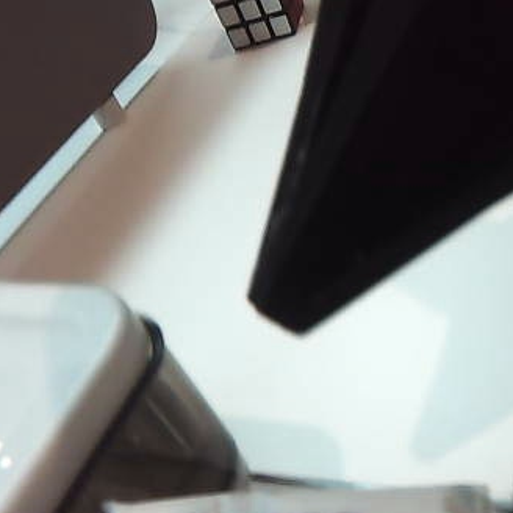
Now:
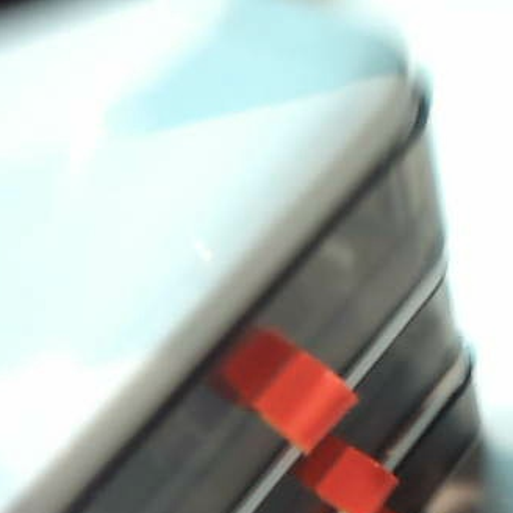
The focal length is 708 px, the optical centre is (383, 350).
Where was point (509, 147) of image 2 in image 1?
[321, 339]
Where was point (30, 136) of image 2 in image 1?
out of view
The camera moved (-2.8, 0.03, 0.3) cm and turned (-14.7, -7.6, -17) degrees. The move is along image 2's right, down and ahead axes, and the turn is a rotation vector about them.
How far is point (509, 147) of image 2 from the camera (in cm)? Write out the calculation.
Same point in image 1: (321, 339)
Lens distortion: small
With the camera's turn undone = (321, 339) rotated by (14.7, 7.6, 17) degrees = (447, 151)
Parallax in x = 447 - 509 = -62 px
Pixels from centre = 447 - 383 = 64 px
Depth = (focal length * move right - pixels from centre * move ahead) / parallax = (708 * (-2.8) - 64 * 0.3) / (-62) = (-1982.4 - 19.2) / (-62) = -2001.6 / (-62) = 32.3 cm
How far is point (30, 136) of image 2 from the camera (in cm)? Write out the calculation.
Same point in image 1: out of view, so can't triangulate
Depth ~ 14.4 cm
